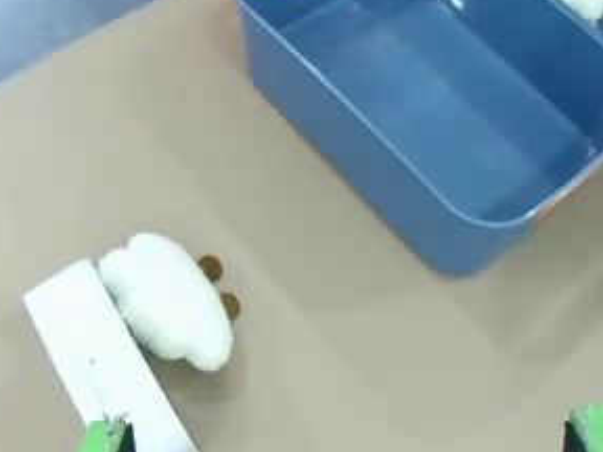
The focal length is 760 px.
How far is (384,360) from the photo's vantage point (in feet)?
1.644

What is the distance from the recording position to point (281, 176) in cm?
56.4

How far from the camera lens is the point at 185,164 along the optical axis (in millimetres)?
566

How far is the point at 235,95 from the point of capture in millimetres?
597

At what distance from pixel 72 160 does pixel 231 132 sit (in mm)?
124

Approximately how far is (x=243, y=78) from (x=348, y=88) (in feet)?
0.279

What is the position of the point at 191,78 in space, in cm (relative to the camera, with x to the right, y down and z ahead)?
(-9.0, -11.9, 60.4)

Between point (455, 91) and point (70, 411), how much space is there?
385 mm

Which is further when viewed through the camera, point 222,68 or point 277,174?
point 222,68

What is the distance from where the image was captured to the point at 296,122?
0.573 m

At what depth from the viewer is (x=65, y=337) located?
1.390 feet

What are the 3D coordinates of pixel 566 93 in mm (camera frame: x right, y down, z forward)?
(213, -108, 582)

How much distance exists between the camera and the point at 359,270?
53.1 cm

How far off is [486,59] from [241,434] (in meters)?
0.370

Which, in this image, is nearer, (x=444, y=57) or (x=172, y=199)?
(x=172, y=199)

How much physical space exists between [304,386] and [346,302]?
67 millimetres

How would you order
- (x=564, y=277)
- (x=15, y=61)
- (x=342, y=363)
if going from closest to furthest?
(x=342, y=363) < (x=564, y=277) < (x=15, y=61)

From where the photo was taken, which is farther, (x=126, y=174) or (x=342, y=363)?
(x=126, y=174)

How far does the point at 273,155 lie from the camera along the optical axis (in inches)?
22.56

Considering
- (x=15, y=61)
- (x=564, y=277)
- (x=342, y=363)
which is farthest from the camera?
(x=15, y=61)

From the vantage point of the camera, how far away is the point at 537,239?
21.72 inches

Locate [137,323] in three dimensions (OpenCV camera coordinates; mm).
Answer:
(-101, 60, 458)

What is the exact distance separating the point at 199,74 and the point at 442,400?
12.56 inches
